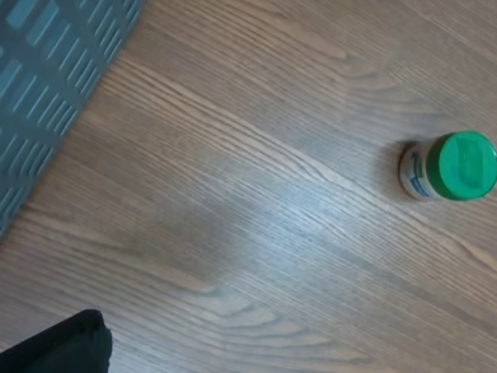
<question>The grey basket at 18,23: offset from the fingertips, in the hand frame? Give it in mm.</question>
<answer>left by 136 mm, then up by 57 mm, then forward by 136 mm</answer>
